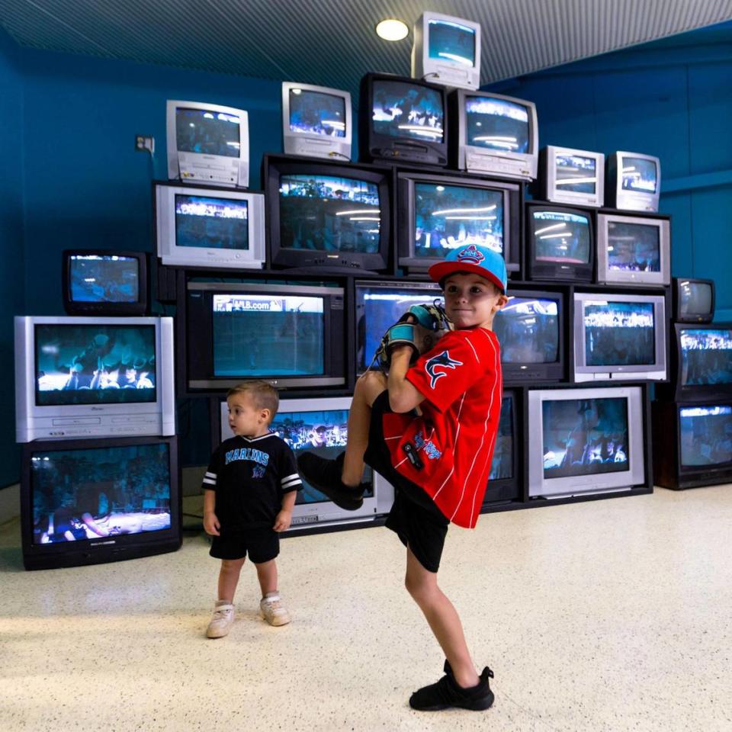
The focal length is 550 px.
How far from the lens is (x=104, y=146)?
12.5ft

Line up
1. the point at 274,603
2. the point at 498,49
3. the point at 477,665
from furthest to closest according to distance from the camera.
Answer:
the point at 498,49 → the point at 274,603 → the point at 477,665

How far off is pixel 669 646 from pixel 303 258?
2.37 meters

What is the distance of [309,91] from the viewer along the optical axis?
308 centimetres

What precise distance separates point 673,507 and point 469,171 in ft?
8.03

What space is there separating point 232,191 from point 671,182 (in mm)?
3587

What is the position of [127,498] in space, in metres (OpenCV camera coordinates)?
(-1.17, 0.65, 2.73)

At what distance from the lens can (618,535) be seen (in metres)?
2.93

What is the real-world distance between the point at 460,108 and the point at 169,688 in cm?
325

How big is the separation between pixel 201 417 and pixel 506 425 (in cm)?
215

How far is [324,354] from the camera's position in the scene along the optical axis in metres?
3.14

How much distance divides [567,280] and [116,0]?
3.22m

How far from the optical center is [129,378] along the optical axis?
275 cm

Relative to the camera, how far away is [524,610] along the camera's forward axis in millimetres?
2049

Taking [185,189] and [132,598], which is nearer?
[132,598]

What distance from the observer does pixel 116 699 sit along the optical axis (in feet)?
4.99

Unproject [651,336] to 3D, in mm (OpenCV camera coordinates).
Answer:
(1984, -204, 3854)

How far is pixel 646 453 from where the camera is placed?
382 centimetres

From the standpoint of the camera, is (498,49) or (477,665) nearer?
(477,665)

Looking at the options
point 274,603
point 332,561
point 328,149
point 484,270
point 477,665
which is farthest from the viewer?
point 328,149

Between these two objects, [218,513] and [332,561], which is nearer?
[218,513]

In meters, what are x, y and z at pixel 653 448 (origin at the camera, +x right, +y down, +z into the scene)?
(2.11, 0.61, 4.07)

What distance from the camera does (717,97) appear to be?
14.3 feet
